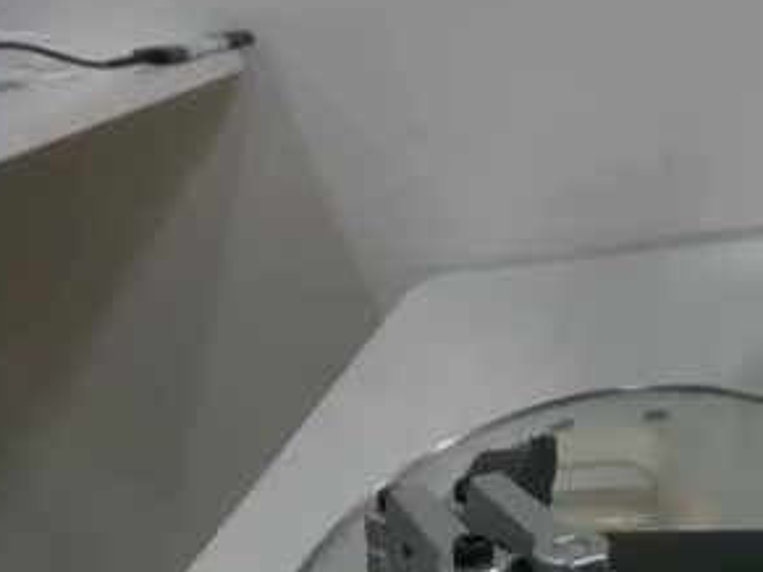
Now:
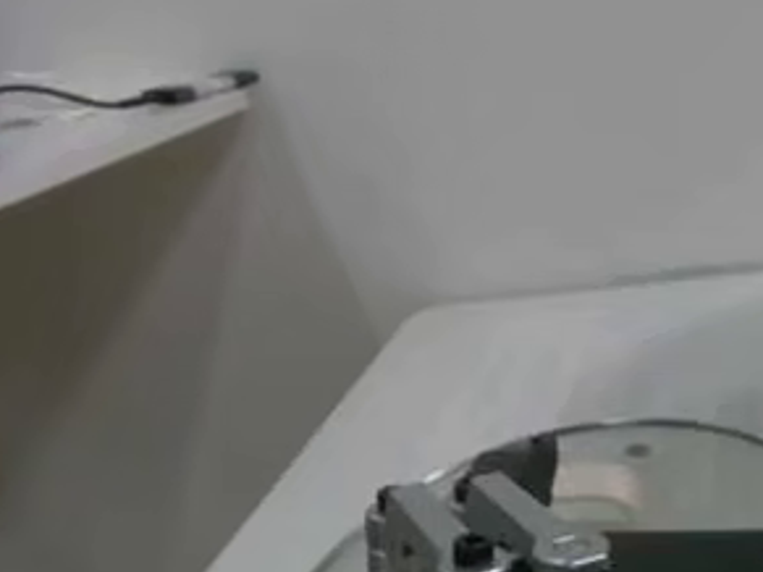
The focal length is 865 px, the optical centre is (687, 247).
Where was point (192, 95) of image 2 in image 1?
[184, 56]
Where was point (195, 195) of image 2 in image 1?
[190, 161]
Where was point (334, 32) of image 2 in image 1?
out of view
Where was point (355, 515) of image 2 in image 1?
[357, 492]
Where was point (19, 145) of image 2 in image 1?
[4, 105]
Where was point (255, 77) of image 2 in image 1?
[250, 38]
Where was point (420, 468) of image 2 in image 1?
[431, 438]
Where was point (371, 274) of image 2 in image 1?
[373, 241]
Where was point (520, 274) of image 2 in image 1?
[527, 240]
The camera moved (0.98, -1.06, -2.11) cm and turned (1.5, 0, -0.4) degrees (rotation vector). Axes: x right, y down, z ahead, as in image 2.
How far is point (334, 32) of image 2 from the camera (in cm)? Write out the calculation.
In image 1: out of view, so can't triangulate
Estimated depth ≈ 68.2 cm
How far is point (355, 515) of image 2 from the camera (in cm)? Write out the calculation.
In image 1: (357, 492)
Lens distortion: small
Without the rotation = (357, 492) rotated by (-1.5, 0, 0.4) degrees = (353, 514)
Disparity in x = 353 - 355 = -2 px, too small to triangulate
Estimated depth ≈ 48.6 cm
